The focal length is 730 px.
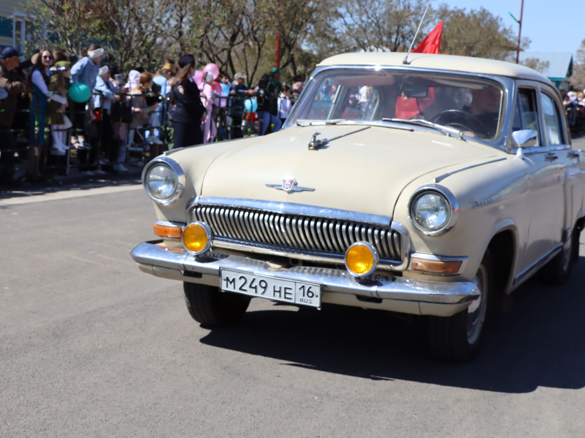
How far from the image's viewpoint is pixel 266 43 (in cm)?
3089

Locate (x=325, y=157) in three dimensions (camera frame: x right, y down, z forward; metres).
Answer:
(0.19, -0.35, 4.21)

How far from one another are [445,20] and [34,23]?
2379 centimetres

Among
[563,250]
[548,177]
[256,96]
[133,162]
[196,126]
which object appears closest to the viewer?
[548,177]

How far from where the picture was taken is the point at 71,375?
3933 mm

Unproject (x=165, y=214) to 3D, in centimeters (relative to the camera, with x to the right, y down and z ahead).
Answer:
(-76, -3, 439)

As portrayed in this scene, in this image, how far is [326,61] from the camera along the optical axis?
567 cm

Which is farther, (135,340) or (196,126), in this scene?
(196,126)

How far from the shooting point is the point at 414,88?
502cm

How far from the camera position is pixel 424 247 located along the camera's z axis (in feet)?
12.4

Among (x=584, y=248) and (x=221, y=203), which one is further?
(x=584, y=248)

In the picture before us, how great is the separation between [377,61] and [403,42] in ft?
96.0

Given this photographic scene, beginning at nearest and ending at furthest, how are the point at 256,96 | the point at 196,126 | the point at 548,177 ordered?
the point at 548,177 < the point at 196,126 < the point at 256,96

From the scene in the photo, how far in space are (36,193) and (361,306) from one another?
7.28m

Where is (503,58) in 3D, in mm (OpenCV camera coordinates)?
(12258, -9338, 42578)

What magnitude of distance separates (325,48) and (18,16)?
13410mm

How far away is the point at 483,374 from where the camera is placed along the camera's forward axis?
13.8ft

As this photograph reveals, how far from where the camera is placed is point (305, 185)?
396cm

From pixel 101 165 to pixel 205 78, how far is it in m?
2.66

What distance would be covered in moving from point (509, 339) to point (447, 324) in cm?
101

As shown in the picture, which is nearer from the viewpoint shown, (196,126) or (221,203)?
(221,203)

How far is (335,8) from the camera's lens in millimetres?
30001

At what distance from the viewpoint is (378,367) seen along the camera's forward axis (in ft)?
14.0
